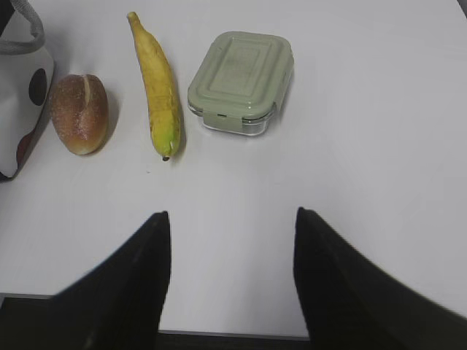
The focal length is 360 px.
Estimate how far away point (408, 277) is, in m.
0.329
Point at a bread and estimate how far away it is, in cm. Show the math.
Location: (78, 98)
Opposite edges: (79, 76), (79, 154)
Span in pixels = 154 - 76 = 78 px
Real span ≈ 9.6 cm
Depth = focal length × real span / span in pixels = 360 × 9.6 / 78 = 44.3 cm
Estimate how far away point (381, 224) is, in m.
0.361
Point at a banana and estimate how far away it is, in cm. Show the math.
Location: (159, 85)
Opposite edges: (144, 87), (173, 81)
Span in pixels = √((173 - 144)² + (87 - 81)²) = 30 px
Real span ≈ 3.7 cm
Depth = focal length × real span / span in pixels = 360 × 3.7 / 30 = 44.4 cm
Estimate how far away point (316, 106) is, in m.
0.460
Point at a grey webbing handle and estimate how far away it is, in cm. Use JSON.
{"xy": [9, 47], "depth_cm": 38.6}
